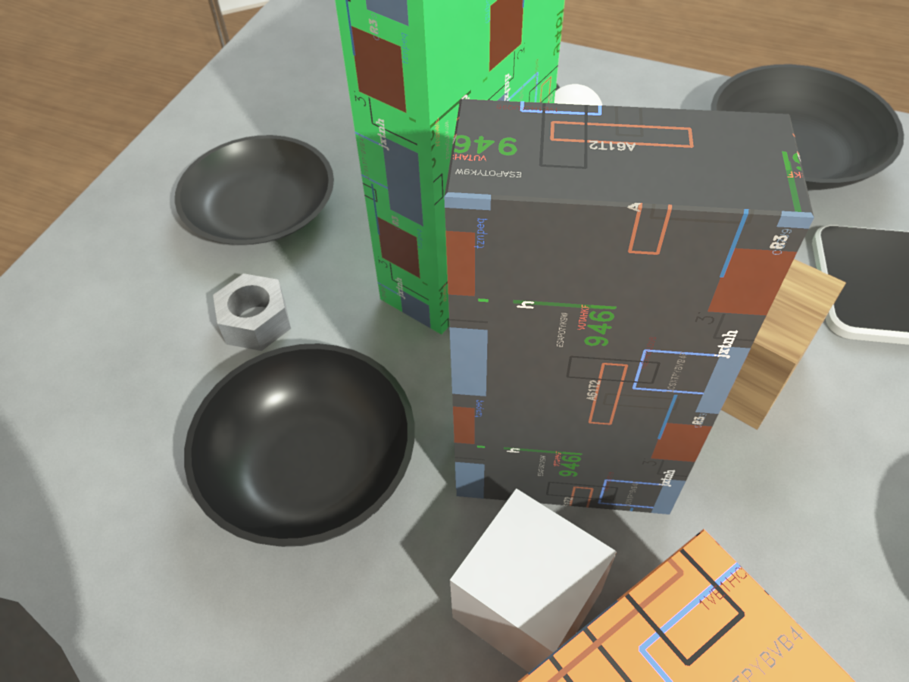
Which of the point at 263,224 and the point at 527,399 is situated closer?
the point at 527,399

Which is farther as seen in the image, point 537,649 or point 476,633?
point 476,633

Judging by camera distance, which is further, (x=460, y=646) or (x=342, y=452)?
(x=342, y=452)

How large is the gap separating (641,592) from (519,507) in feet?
0.182

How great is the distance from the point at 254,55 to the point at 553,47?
269 millimetres

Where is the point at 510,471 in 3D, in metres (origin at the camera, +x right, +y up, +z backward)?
(0.022, -0.052, -0.310)

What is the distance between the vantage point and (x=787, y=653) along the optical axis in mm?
235

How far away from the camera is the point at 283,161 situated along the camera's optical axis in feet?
1.485

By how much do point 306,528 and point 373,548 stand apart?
2.8cm

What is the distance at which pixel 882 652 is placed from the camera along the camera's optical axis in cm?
29.3

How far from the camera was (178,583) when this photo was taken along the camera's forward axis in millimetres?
314

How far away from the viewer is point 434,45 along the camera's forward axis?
0.261 metres

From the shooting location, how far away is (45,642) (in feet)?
0.461

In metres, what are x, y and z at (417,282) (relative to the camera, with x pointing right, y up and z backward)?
(-0.017, 0.027, -0.363)

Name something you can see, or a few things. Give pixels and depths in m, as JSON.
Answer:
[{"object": "nut", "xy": [245, 300], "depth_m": 0.391}, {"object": "bowl", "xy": [299, 445], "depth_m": 0.345}]

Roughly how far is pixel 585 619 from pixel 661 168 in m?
0.183

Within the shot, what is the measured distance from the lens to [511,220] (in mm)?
199

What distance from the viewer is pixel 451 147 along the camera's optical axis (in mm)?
303
